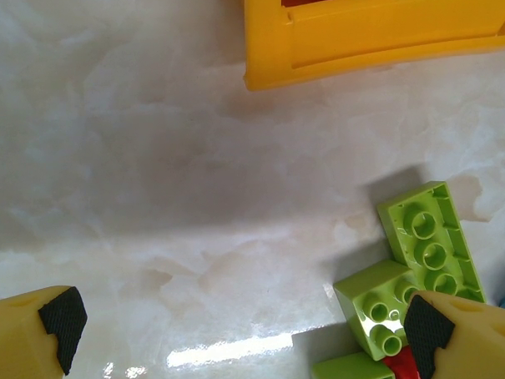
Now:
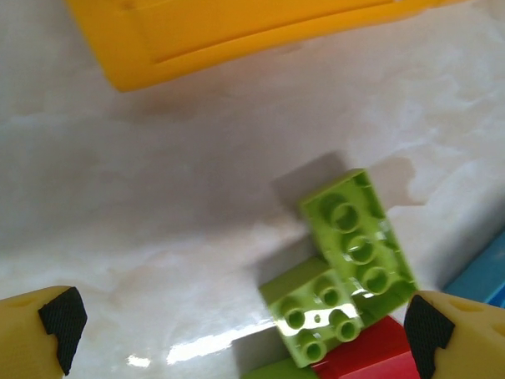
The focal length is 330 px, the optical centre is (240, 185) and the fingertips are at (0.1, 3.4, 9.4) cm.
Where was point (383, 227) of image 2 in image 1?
[454, 237]
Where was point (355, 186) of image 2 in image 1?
[432, 197]
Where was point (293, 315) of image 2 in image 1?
[376, 309]
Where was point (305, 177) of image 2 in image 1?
[385, 185]
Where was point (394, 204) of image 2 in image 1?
[461, 218]
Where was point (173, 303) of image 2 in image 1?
[256, 290]
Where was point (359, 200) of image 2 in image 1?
[435, 211]
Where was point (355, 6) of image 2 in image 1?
[461, 37]
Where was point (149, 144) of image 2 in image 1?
[252, 141]
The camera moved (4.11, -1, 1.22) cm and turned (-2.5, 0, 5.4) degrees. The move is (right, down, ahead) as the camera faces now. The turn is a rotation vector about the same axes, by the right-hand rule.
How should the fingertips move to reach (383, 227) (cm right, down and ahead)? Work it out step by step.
Same point in image 1: (454, 237)
Lens distortion: small
Corrected for the turn = (454, 237) rotated by (2.5, 0, -5.4) degrees = (456, 202)
Shift in x = 456 - 383 = 73 px
Pixels from centre = 456 - 240 = 216 px
Depth = (focal length * move right - pixels from centre * move ahead) / shift = (330 * 4.11 - 216 * 1.22) / 73 = (1356.3 - 263.52) / 73 = 1092.78 / 73 = 15.0 cm
Right of the camera = (x - centre x) * depth / focal length = (383 - 240) * 15.0 / 330 = 6.5 cm
Down from the camera = (y - centre y) * depth / focal length = (227 - 185) * 15.0 / 330 = 1.9 cm
From the fingertips = (right, down, depth) - fingertips = (6.5, 1.9, 15.0) - (0.1, 3.4, 9.4) = (6.4, -1.5, 5.6) cm
Between the fingers? no
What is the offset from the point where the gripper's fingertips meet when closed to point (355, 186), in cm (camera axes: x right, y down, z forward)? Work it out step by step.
Same point in image 1: (432, 197)
Lens distortion: small
Corrected for the turn = (432, 197) rotated by (2.5, 0, -5.4) degrees = (432, 164)
Shift in x = 432 - 355 = 77 px
Pixels from centre = 432 - 240 = 192 px
Depth = (focal length * move right - pixels from centre * move ahead) / shift = (330 * 4.11 - 192 * 1.22) / 77 = (1356.3 - 234.24) / 77 = 1122.06 / 77 = 14.6 cm
Right of the camera = (x - centre x) * depth / focal length = (355 - 240) * 14.6 / 330 = 5.1 cm
Down from the camera = (y - centre y) * depth / focal length = (186 - 185) * 14.6 / 330 = 0.0 cm
From the fingertips = (right, down, depth) - fingertips = (5.1, 0.0, 14.6) - (0.1, 3.4, 9.4) = (5.0, -3.4, 5.2) cm
Between the fingers? no
